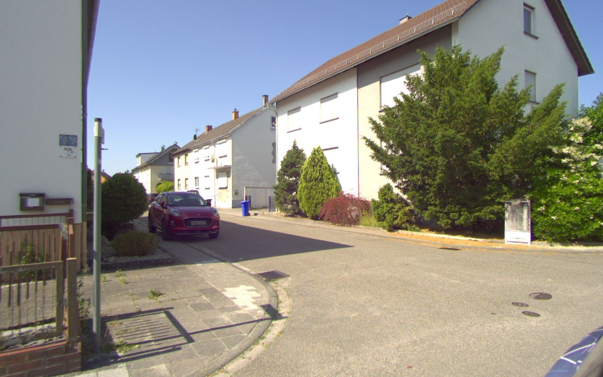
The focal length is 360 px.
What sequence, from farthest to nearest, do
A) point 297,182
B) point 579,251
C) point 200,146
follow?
point 200,146
point 297,182
point 579,251

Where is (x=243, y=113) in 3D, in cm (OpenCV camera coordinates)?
(-628, -774, 3816)

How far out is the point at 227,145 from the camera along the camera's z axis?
31.7 metres

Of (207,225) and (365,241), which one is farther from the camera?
(207,225)

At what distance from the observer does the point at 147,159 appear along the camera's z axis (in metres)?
74.8

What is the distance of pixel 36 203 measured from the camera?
19.7 feet

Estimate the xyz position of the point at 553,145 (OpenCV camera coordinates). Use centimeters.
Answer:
(658, -109, 966)

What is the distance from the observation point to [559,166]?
380 inches

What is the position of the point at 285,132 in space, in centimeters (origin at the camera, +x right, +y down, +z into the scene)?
(-104, -348, 2303)

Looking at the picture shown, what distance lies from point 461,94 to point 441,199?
121 inches

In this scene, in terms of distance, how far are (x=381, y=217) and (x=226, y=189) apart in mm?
20630

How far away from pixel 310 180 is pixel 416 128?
777 cm

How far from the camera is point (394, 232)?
12404 mm

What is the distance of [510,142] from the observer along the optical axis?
917 centimetres

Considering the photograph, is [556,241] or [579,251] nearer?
[579,251]

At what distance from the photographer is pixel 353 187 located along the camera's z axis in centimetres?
1767

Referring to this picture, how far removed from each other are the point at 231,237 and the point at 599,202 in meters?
10.1

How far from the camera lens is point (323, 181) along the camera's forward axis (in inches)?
694

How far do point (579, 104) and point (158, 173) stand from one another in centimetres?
5892

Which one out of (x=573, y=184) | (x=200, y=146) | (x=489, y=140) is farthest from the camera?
(x=200, y=146)

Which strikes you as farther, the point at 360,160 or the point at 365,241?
the point at 360,160

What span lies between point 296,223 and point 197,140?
2781 centimetres

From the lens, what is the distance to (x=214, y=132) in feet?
129
